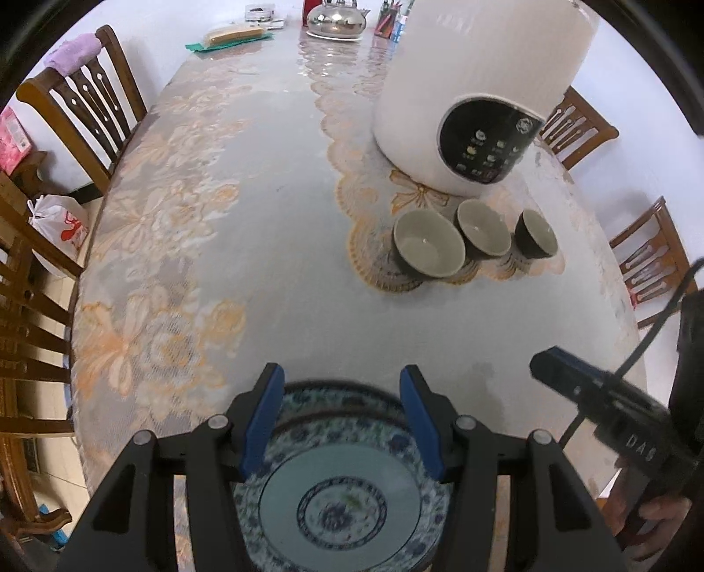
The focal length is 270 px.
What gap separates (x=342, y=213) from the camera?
0.23 m

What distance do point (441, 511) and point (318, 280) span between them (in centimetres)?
19.0

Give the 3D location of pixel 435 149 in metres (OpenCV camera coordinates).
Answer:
(0.082, -0.131, 0.198)

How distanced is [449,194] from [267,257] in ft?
0.67

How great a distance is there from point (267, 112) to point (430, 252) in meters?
0.27

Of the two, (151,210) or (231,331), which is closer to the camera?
(231,331)

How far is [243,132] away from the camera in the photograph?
25.2cm

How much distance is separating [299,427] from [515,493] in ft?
0.39

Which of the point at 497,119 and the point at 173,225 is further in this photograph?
the point at 173,225

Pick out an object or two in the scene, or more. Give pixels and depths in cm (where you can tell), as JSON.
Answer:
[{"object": "tall white cooker", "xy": [480, 91], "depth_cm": 13.5}, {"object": "steel kettle", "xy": [337, 16]}, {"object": "table", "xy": [272, 246], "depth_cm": 20.5}]

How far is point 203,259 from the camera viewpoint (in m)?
0.19

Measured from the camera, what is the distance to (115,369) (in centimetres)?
14.8

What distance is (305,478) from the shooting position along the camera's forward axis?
0.455 feet

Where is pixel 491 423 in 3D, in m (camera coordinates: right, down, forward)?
(0.123, 0.101, 0.181)

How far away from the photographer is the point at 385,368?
0.18 metres

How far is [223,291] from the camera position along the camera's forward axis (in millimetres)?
185

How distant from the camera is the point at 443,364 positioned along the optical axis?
193 millimetres

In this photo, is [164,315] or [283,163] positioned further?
[283,163]
